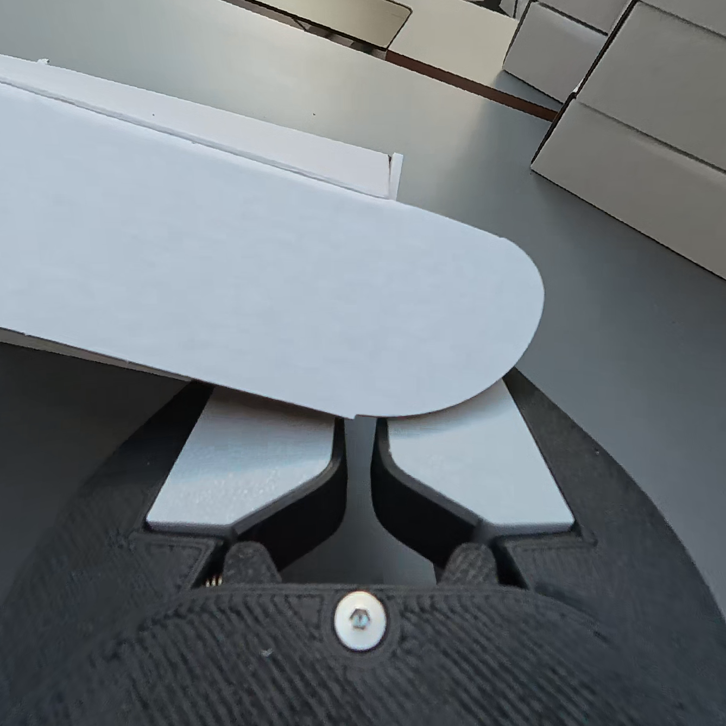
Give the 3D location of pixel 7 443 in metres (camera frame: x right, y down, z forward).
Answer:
(-0.122, 0.026, 0.152)

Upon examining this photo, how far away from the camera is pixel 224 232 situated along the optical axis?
8.0 cm

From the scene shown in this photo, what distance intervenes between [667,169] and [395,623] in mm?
293

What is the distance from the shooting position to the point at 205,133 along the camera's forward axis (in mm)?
142

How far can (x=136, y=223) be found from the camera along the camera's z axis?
3.06 inches

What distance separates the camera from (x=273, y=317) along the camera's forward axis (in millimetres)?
79

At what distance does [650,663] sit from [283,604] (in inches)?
1.67

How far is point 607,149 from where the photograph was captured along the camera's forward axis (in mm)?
252

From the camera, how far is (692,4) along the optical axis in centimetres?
18.3

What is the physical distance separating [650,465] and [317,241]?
19.0 centimetres

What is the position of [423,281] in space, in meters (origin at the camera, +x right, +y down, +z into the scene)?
(0.012, -0.017, 0.086)

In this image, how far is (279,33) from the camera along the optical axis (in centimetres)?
31.1

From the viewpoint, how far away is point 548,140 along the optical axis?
0.878ft

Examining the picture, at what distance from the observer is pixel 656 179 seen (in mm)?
250

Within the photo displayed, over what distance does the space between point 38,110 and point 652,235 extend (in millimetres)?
318

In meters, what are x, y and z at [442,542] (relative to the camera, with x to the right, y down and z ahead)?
(0.012, 0.027, 0.073)

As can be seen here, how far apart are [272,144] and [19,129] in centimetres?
8.5

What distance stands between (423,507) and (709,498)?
0.631ft
